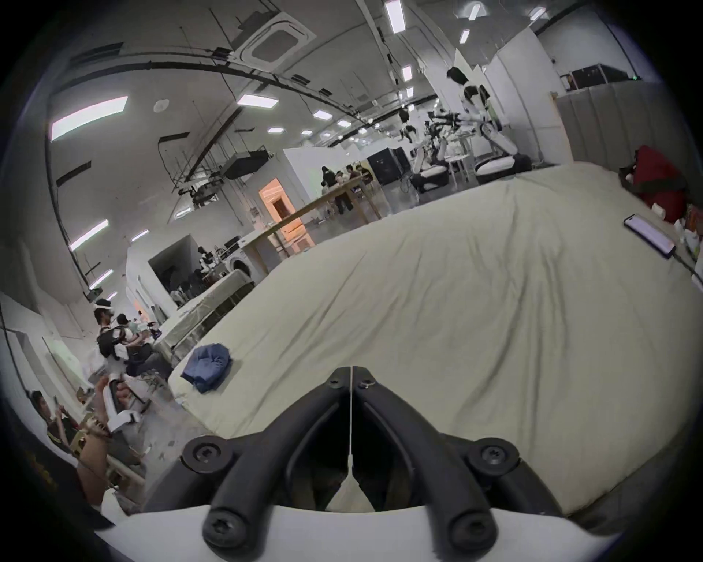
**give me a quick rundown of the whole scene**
It's a fisheye view over a large bed with a pale, wrinkled sheet, inside a big indoor workspace with bright ceiling lights. There's a bundle of blue cloth on the left side of the bed and some items on the right. People are on the left and in the background, with tables and robot-like machines further back.

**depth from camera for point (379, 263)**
It's about 0.614 meters away.

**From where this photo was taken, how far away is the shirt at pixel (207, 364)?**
Around 0.455 meters.

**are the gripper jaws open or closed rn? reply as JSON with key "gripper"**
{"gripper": "closed"}

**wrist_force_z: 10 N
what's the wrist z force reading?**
10 N

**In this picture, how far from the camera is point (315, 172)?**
7.102 meters, roughly.

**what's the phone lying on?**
The phone is lying on the pale sheet covering the bed.

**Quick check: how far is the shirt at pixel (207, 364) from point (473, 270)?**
Somewhere around 0.694 meters.

